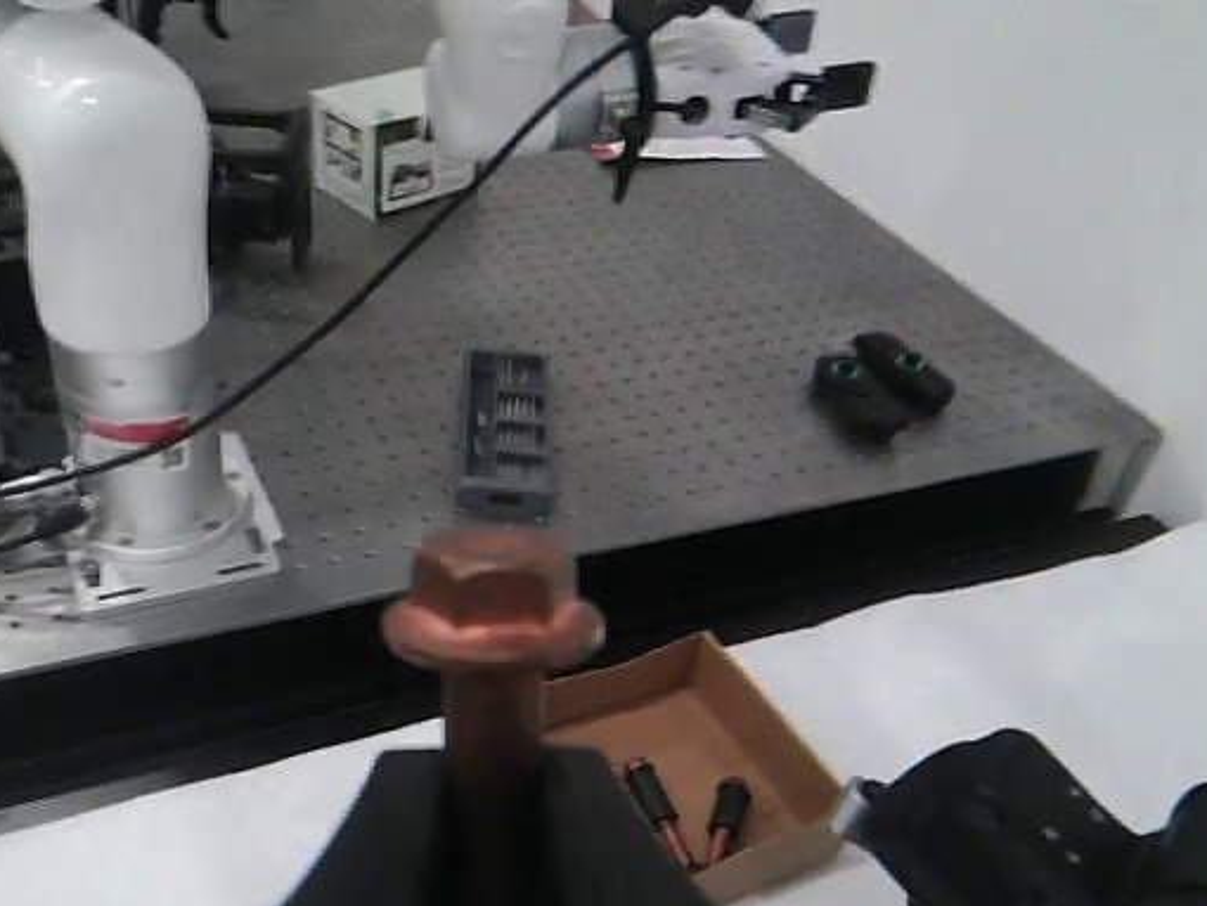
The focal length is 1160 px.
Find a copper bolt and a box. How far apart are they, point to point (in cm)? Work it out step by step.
Copper bolt: pixel (491, 616), depth: about 9.8 cm
Box: pixel (379, 166), depth: about 107.1 cm
Difference in the image plane: about 34.2 cm
Depth difference = 107.1 - 9.8 = 97.3 cm
Straight-line distance = sqrt(difference in the image plane^2 + depth difference^2) = sqrt(34.2^2 + 97.3^2) = 103.1 cm
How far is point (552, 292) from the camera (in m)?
1.034
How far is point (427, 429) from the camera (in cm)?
86.5
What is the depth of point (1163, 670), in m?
0.812
